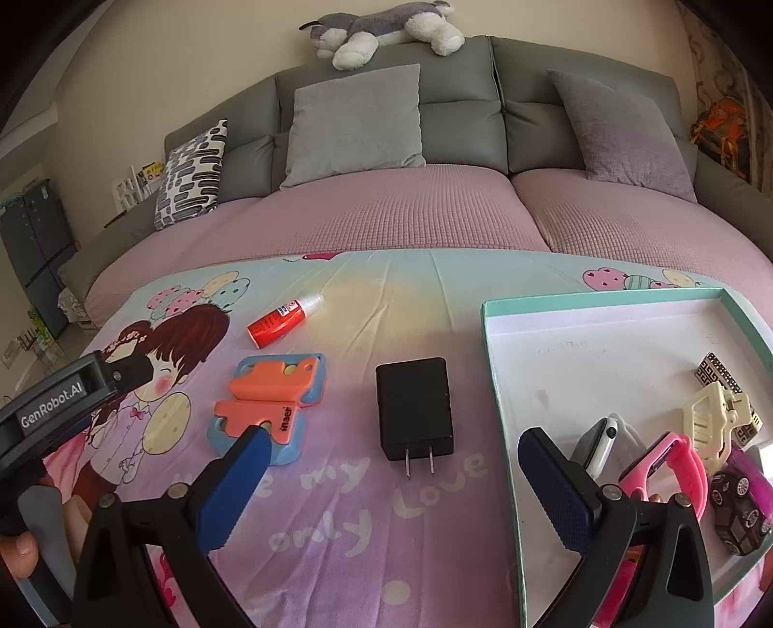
To grasp the black charger plug, the gripper must open about 0.038 m.
Looking at the orange-and-blue folding toy and the red glue bottle, the one further back is the red glue bottle.
Measured end to end, the black charger plug is approximately 0.056 m.
